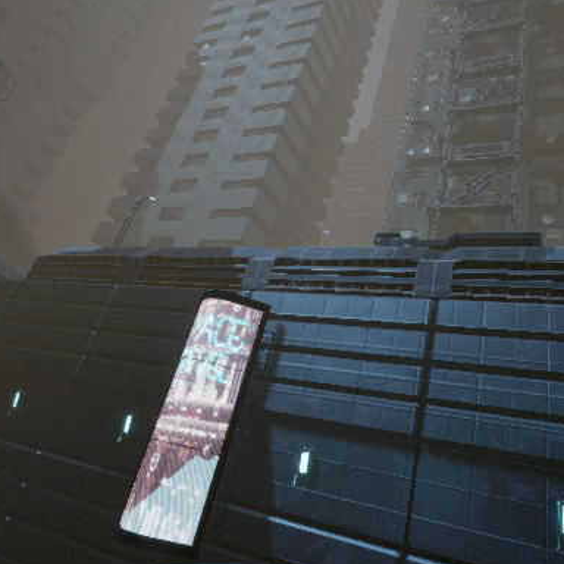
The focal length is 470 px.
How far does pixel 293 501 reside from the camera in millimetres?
12044

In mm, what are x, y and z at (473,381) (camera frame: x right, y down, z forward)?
(4645, 2369, 11004)

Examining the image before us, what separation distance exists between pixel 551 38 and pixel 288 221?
87.8 ft

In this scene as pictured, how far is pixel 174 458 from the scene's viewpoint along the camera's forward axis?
1422 cm

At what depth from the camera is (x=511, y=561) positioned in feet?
30.8

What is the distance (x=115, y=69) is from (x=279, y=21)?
2626 cm

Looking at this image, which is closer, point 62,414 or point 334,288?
point 334,288

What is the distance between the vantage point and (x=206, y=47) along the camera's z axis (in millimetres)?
55293

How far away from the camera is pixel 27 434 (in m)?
17.4

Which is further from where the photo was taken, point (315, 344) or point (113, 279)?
point (113, 279)

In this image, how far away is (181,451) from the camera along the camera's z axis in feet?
46.7

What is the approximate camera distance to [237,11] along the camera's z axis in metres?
55.3

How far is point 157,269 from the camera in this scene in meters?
18.9

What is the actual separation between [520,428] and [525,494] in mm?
1319

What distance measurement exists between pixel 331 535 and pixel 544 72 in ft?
112

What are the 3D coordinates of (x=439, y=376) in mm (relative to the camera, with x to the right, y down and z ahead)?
(3954, 2329, 11430)

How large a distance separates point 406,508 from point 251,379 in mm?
5458

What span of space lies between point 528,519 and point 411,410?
3.21m

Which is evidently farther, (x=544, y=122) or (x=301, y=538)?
(x=544, y=122)

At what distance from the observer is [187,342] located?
15129 millimetres

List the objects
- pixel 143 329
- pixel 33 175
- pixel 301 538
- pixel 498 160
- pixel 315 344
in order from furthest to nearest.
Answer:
1. pixel 33 175
2. pixel 498 160
3. pixel 143 329
4. pixel 315 344
5. pixel 301 538

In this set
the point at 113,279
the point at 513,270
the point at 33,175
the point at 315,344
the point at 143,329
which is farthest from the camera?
the point at 33,175

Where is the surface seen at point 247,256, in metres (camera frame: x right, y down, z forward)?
(-1.14, -0.96, 16.92)
